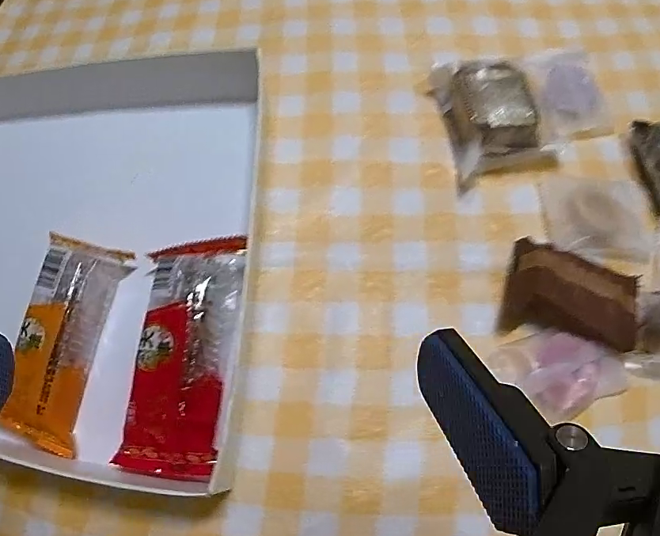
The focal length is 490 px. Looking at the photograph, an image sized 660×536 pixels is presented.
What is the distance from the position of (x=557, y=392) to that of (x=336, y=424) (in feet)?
0.404

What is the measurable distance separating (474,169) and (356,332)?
0.127 m

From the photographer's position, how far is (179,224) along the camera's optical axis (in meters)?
0.299

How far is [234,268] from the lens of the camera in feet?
0.853

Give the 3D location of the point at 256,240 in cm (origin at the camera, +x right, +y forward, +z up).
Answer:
(-4.1, 26.8, 1.5)

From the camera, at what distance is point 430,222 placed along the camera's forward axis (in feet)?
0.977

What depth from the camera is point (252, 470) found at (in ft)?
0.798

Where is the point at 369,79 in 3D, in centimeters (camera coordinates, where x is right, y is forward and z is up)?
(3.3, 34.0, 13.6)

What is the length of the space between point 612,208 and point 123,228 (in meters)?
0.328

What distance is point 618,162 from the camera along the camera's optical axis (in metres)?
0.299

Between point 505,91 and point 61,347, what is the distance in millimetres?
316

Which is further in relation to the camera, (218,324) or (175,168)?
(175,168)

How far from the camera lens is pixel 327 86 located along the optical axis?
1.113ft

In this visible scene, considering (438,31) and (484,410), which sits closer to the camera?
(484,410)

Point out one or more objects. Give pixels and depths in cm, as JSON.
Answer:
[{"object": "brown chocolate wedge", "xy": [567, 295], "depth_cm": 25.3}, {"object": "yellow checked tablecloth", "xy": [350, 4], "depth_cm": 36.6}, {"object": "shallow white box", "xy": [96, 74], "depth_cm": 30.6}, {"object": "orange snack pack", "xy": [62, 347], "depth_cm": 24.0}, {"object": "red snack pack", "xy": [187, 361], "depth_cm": 23.6}]

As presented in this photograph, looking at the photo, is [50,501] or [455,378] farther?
[50,501]

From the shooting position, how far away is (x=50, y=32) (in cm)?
38.4

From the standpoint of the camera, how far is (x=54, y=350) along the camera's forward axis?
0.777 ft
